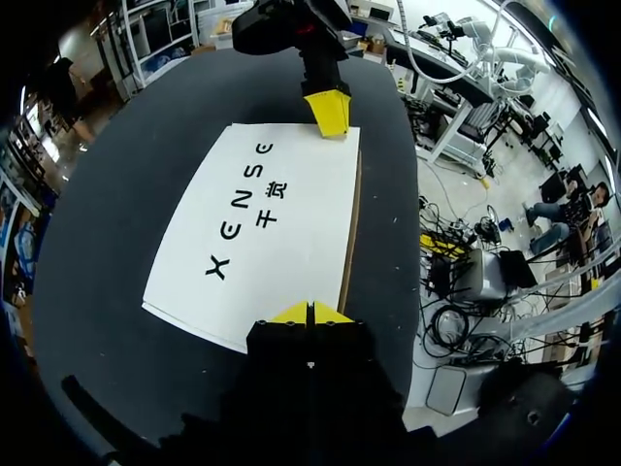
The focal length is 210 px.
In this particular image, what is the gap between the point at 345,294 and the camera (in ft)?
0.538

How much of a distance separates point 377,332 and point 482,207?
5.850ft

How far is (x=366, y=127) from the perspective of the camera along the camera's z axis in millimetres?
266

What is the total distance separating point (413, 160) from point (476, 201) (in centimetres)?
159.9

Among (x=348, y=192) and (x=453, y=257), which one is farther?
(x=453, y=257)

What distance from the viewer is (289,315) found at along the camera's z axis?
9.3 cm

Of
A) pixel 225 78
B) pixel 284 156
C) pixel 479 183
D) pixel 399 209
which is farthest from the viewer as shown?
pixel 479 183

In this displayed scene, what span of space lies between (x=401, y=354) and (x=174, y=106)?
0.499m

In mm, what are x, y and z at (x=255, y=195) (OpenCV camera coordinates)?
(-39, -23, 137)

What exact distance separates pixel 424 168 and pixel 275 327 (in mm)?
1600

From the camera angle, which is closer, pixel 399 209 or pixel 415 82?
pixel 399 209

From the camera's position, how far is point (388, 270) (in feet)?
0.584

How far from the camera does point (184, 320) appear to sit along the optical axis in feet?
0.349

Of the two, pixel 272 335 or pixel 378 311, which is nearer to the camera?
pixel 272 335

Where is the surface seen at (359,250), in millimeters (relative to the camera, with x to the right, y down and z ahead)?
(43, 21, 183)

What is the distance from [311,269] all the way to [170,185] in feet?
0.653

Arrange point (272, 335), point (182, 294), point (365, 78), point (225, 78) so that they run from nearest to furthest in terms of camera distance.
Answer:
point (272, 335), point (182, 294), point (225, 78), point (365, 78)

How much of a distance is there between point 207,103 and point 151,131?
109 mm

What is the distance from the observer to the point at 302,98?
0.284 meters

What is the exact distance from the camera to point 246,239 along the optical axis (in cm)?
12.5

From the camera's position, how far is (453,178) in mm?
1342

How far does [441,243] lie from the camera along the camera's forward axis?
40.23 inches

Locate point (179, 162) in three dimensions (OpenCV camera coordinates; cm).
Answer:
(-16.9, -8.4, 21.1)
